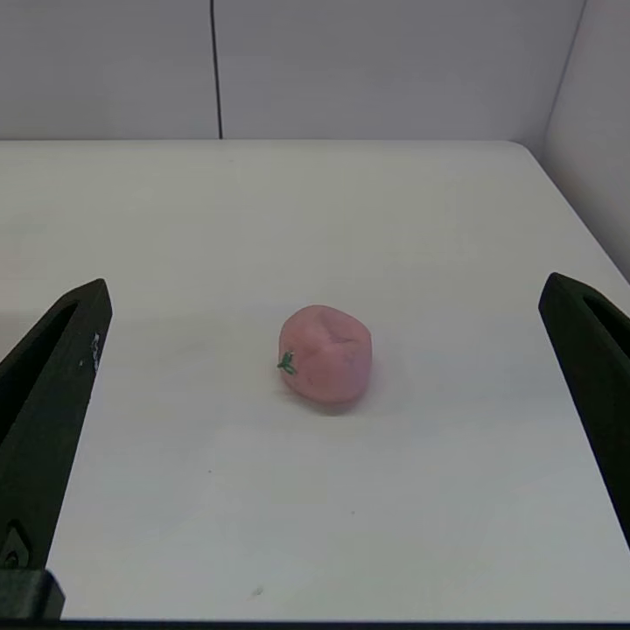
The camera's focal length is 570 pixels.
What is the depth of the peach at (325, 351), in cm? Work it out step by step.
Physical span ~ 5.9 cm
Opposite edges: (323, 406), (327, 306)
Span in pixels = sqrt((327 - 323)**2 + (406 - 306)**2) = 100 px
Distance = focal length * physical span / span in pixels = 570 * 5.9 / 100 = 33.6 cm
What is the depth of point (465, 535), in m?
0.267
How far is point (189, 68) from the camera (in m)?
0.613
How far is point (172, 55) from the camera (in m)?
0.605
